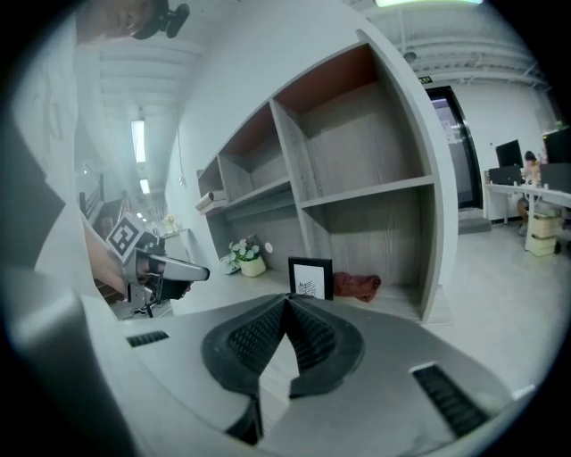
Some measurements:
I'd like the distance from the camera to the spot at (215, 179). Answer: 71.4 cm
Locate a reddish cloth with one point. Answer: (357, 286)
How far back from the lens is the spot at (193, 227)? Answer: 154.5 cm
